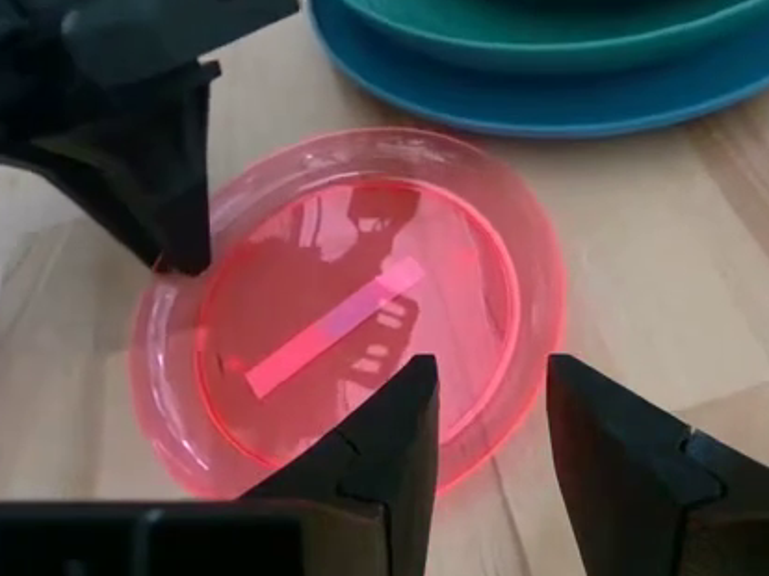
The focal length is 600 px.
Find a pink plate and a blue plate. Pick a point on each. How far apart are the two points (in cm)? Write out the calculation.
Pink plate: pixel (387, 262), depth ≈ 23.1 cm
Blue plate: pixel (602, 104), depth ≈ 23.2 cm
Gap across the image ≈ 10.3 cm
Depth gap = 23.2 - 23.1 = 0.1 cm
Distance = √(gap across the image² + depth gap²) = √(10.3² + 0.1²) = 10.3 cm
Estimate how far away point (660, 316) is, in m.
0.202
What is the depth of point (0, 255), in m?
0.266
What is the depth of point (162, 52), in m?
0.151
